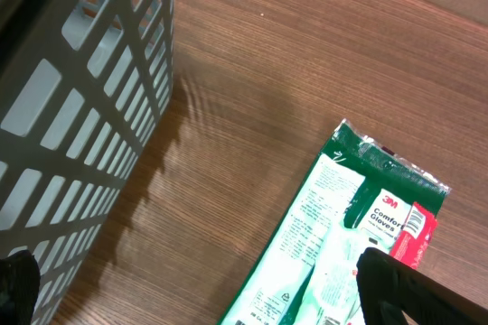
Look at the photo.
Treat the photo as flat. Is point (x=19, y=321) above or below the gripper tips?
below
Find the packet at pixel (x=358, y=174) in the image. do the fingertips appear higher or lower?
lower
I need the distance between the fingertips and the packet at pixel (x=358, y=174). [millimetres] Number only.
283
